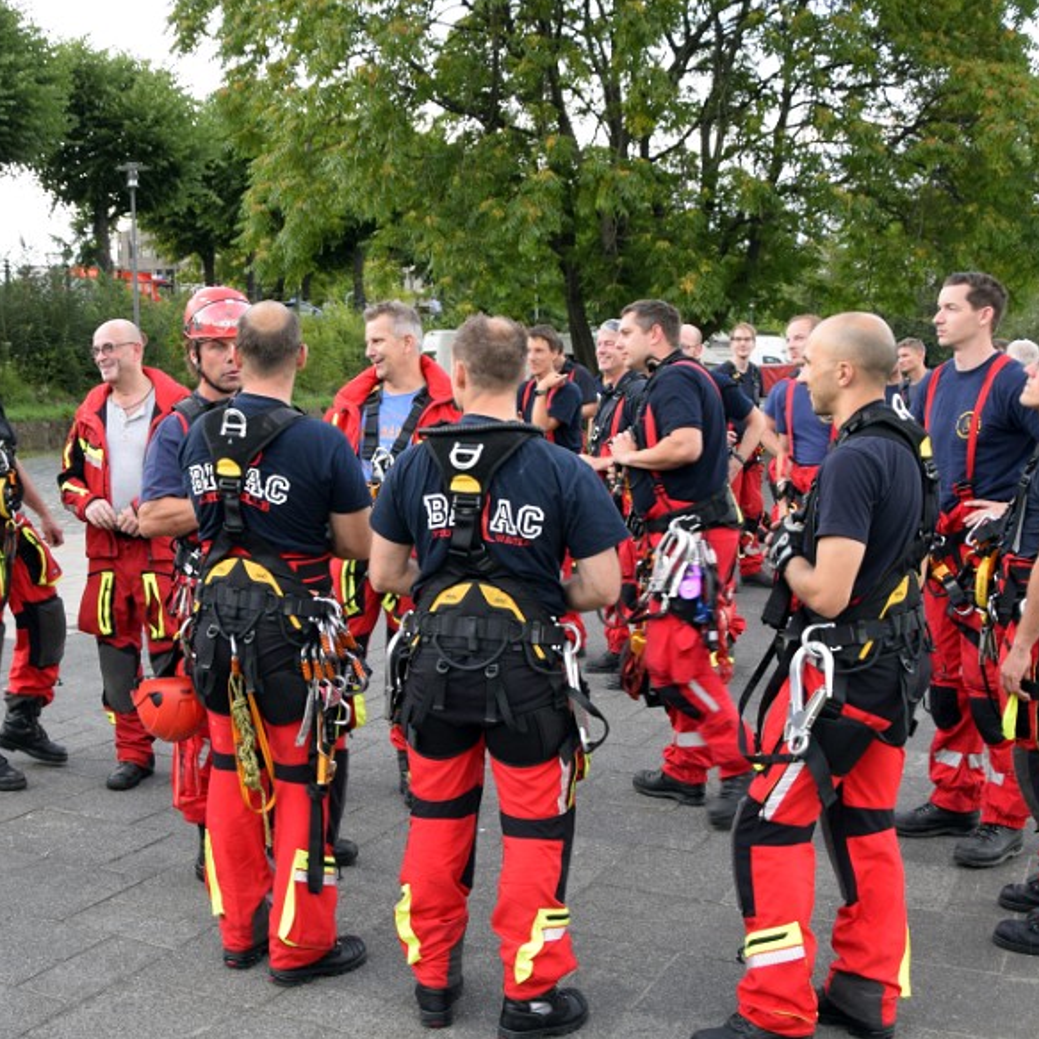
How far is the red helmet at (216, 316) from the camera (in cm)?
512.5
